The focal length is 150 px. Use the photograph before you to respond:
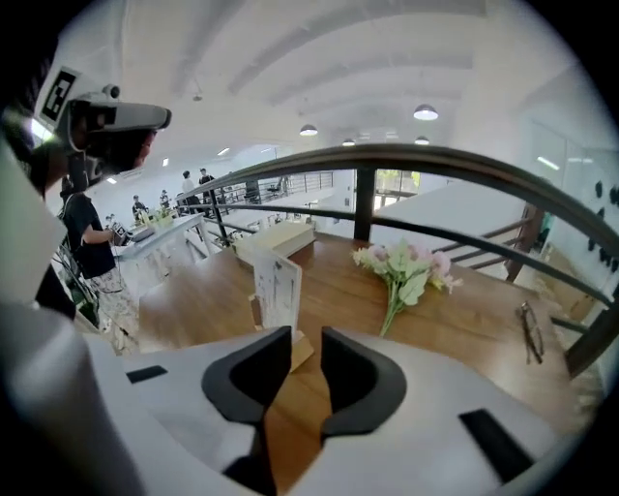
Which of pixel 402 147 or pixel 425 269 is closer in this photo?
pixel 425 269

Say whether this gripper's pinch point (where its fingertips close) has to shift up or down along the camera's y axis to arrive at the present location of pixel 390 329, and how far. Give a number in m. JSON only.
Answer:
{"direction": "down", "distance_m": 0.060}

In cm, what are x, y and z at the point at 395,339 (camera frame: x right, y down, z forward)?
(12.1, 12.2, 17.4)

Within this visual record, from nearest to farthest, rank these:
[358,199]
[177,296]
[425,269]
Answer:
[425,269] → [177,296] → [358,199]

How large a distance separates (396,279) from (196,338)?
36.4 centimetres

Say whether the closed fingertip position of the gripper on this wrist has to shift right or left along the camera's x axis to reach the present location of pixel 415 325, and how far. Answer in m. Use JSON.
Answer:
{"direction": "right", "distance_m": 0.170}

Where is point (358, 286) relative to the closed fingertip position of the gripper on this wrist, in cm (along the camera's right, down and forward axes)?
(10.3, 1.1, 17.0)

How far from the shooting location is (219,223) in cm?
130.9

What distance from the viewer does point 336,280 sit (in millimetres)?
299

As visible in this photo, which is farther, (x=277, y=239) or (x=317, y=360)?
(x=277, y=239)

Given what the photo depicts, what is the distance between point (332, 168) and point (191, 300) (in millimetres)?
553

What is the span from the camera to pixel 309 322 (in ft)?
0.72

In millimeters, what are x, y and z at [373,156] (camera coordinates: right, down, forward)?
(183, -278, 355)

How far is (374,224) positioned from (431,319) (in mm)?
347

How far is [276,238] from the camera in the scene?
1.310ft

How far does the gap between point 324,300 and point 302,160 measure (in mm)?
500

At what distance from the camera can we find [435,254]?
9.36 inches

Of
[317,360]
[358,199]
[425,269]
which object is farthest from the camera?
[358,199]

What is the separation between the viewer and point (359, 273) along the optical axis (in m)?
0.31

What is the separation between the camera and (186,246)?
2.55 meters

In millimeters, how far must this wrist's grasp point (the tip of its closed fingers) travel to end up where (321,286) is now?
184

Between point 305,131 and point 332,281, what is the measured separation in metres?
4.51

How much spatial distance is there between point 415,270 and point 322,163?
0.44m

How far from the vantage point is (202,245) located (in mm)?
2208

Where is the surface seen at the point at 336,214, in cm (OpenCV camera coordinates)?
(10.1, -14.8, 54.1)

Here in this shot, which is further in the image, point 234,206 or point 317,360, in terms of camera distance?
point 234,206

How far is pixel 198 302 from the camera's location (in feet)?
0.87
